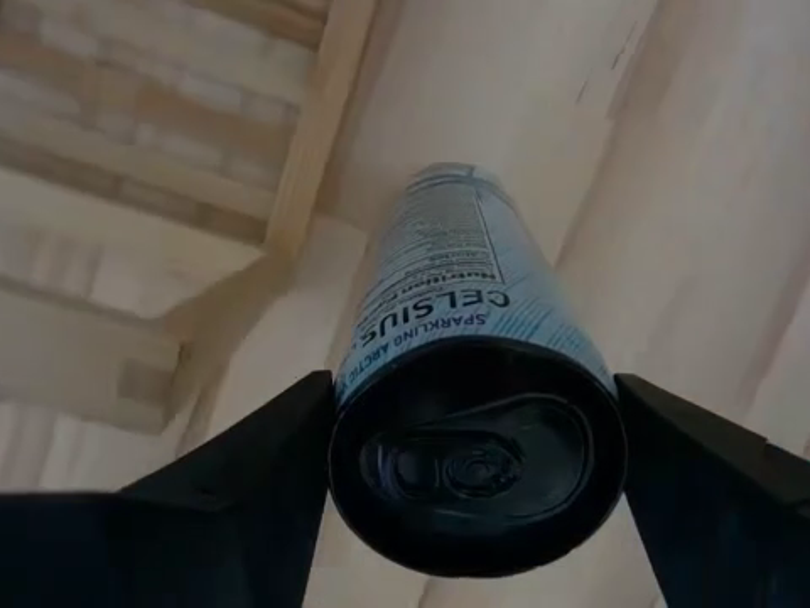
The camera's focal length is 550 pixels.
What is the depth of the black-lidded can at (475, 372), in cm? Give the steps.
Physical size ≈ 4.9 cm
Edge pixels: (347, 358), (613, 388)
Size in pixels = √((613 − 347)² + (388 − 358)²) = 268 px
Distance from the camera = focal length × physical size ÷ size in pixels = 550 × 4.9 ÷ 268 = 10.1 cm
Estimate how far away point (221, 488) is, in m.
0.061
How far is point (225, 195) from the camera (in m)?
0.249
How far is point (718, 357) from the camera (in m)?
0.299
